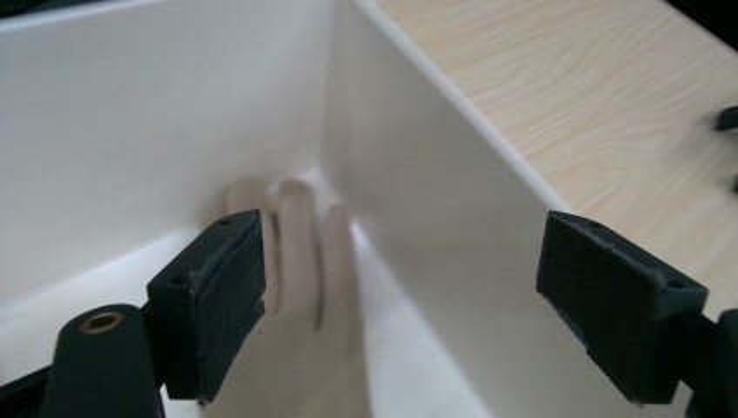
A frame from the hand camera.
| estimated 3D distance, point (566, 51) to point (181, 370) | 0.47 metres. |
| estimated 3D distance, point (225, 229) to point (232, 148) | 0.15 metres. |
| estimated 3D distance, point (127, 134) to point (61, 263) | 0.09 metres. |
| depth at point (232, 148) | 0.23 metres. |
| point (566, 51) compared to point (127, 134), nearer | Point (127, 134). |
